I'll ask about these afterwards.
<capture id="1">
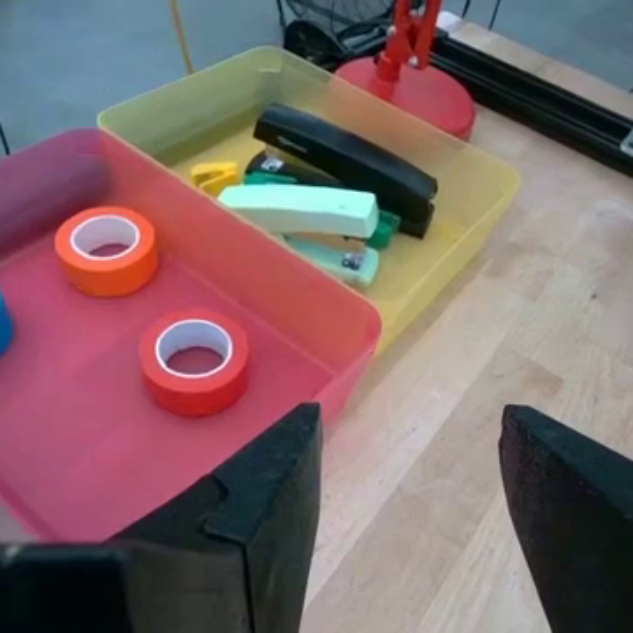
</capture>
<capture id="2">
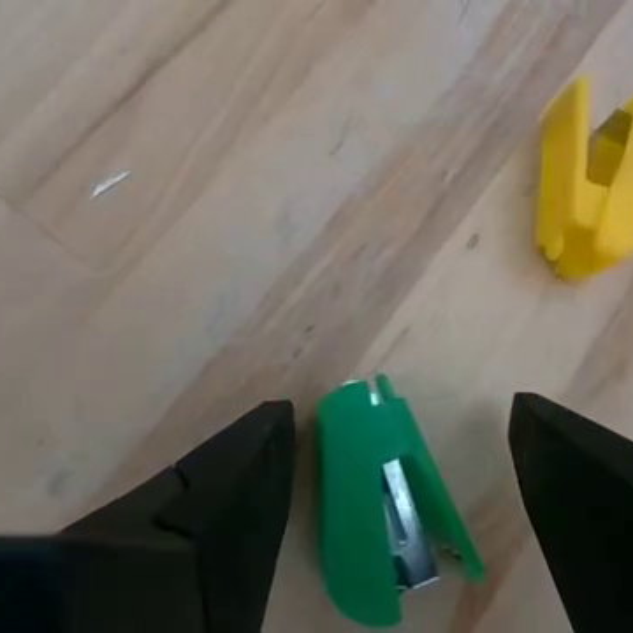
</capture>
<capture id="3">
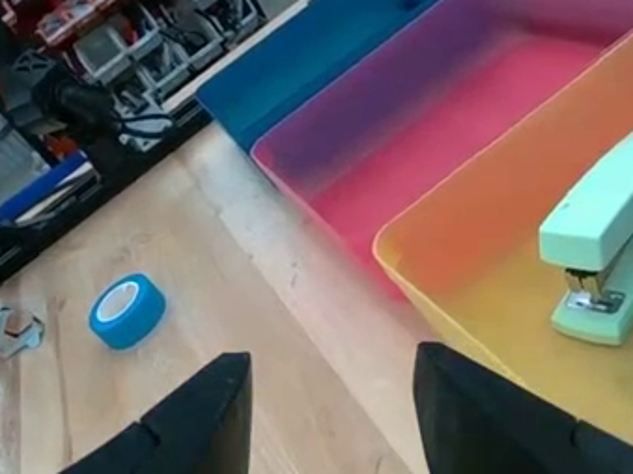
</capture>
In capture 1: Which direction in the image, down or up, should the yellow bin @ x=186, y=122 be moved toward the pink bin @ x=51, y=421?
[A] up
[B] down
[B]
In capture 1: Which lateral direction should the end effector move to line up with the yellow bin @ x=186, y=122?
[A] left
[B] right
[A]
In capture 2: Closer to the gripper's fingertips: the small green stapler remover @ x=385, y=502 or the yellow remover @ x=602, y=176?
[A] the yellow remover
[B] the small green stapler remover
[B]
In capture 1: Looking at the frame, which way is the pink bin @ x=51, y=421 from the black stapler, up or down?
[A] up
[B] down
[B]
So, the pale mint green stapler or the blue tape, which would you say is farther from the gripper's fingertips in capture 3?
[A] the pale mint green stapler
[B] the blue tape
[B]
